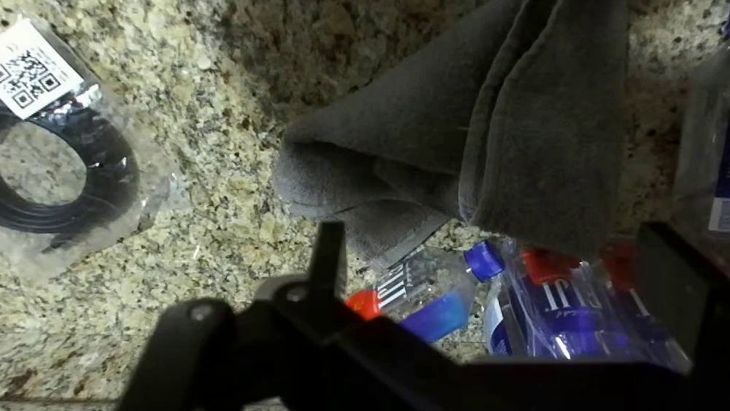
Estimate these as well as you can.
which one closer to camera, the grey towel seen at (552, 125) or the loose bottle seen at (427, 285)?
the grey towel
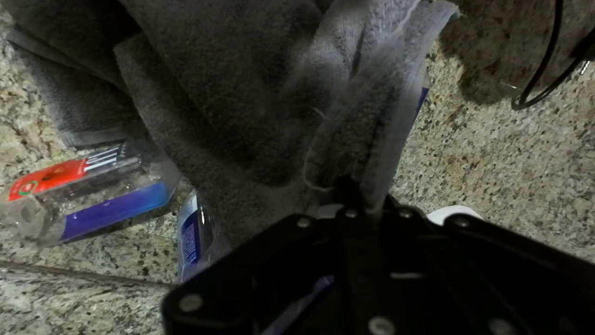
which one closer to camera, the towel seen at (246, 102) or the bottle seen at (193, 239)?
the towel
